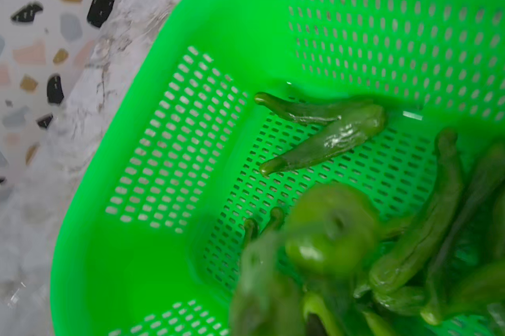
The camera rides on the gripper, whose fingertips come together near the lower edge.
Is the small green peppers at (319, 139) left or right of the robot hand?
right

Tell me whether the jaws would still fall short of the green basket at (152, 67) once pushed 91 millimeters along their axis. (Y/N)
Y

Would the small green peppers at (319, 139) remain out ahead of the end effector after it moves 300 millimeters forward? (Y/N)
N

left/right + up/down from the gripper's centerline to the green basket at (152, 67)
90 millimeters left, 70 millimeters up

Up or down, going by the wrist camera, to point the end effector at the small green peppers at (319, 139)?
up

